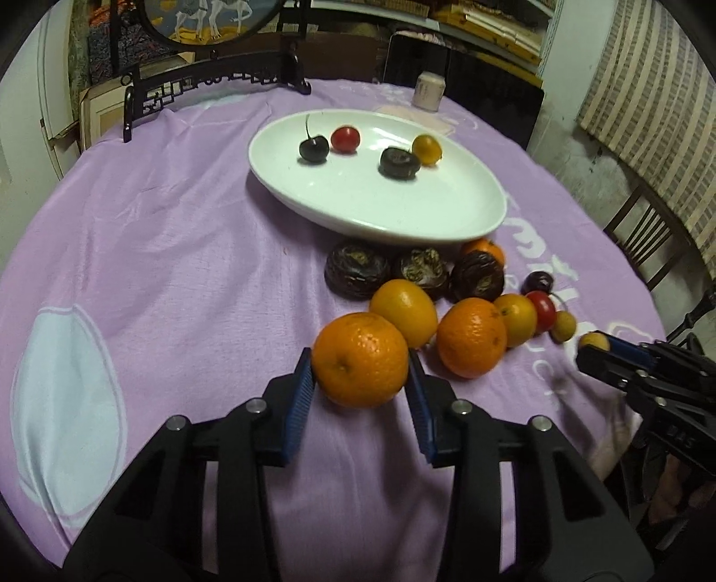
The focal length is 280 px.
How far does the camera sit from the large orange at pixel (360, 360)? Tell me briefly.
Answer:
I'd estimate 9.7 cm.
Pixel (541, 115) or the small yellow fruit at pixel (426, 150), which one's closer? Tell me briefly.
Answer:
I'd say the small yellow fruit at pixel (426, 150).
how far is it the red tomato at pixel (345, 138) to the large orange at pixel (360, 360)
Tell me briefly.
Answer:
Looks like 25.0 cm.
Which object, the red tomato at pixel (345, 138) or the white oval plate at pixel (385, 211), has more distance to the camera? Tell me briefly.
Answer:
The red tomato is more distant.
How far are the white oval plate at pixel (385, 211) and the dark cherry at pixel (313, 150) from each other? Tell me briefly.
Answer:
Around 10.0 cm.
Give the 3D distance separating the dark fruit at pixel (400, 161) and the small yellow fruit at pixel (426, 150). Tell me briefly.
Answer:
Close to 5.7 cm.
